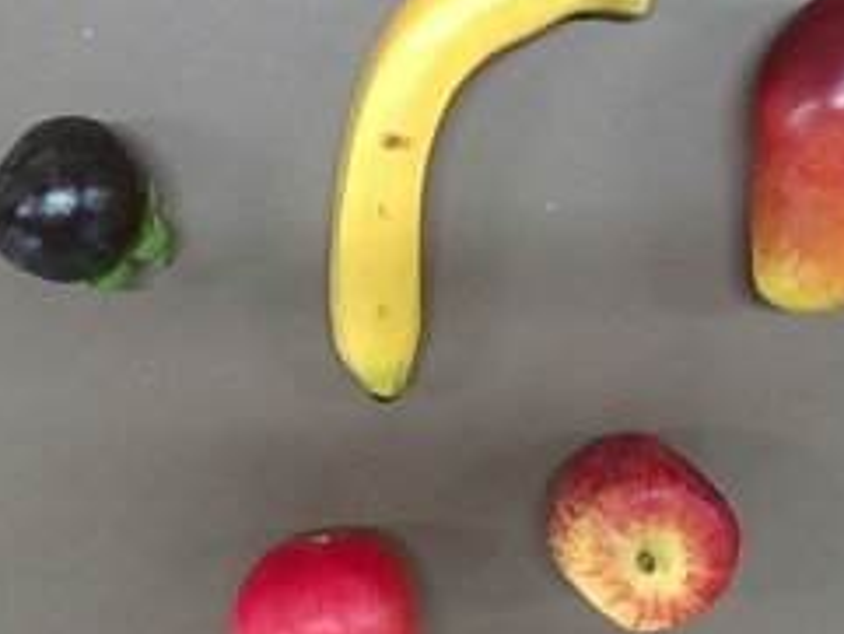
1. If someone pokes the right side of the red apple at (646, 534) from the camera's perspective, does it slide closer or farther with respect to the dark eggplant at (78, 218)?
closer
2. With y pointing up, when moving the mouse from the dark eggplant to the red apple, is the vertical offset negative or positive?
negative
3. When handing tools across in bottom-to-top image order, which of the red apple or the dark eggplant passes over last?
the dark eggplant
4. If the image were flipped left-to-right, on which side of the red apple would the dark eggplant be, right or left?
right
